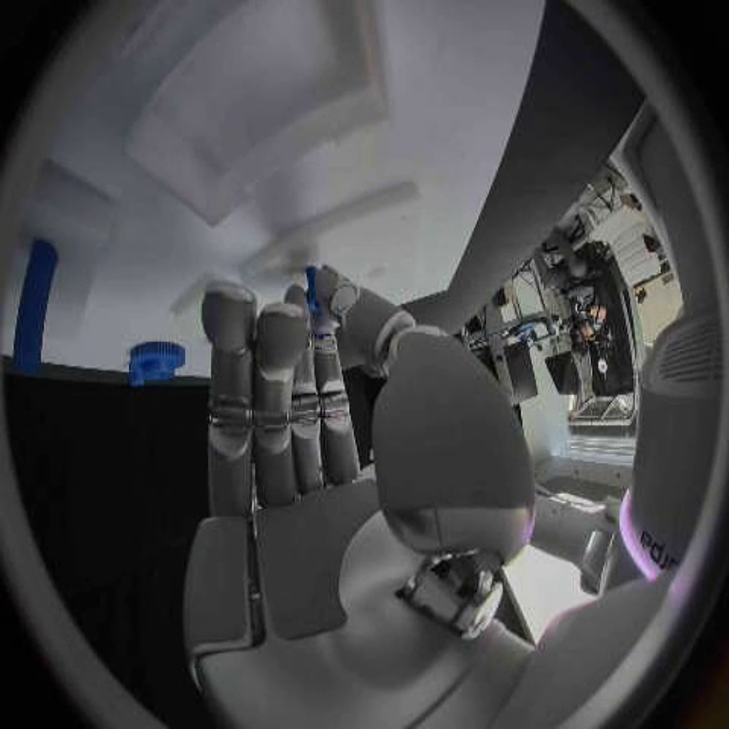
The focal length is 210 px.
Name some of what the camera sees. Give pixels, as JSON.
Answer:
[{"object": "blue peg", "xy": [35, 302]}]

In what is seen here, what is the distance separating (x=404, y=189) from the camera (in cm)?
8.8

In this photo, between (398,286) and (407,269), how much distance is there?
0.03 meters

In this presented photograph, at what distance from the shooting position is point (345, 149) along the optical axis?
0.06 metres

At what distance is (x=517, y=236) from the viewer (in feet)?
0.49

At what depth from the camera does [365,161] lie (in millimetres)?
70

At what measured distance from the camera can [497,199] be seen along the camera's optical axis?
10.8 centimetres

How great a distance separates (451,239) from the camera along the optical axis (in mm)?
137

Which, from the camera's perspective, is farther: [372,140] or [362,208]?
[362,208]

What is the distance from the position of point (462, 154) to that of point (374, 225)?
0.06 metres

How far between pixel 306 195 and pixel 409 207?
0.05 m

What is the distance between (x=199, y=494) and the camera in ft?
1.82

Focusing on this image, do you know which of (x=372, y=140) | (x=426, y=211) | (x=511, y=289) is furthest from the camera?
(x=511, y=289)

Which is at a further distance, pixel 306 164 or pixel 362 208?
pixel 362 208

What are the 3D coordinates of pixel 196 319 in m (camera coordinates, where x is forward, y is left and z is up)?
(0.134, 0.132, 0.029)

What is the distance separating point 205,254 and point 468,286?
0.937ft

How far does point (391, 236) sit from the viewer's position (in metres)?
0.12

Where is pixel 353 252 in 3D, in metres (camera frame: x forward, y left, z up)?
(0.123, 0.004, 0.057)
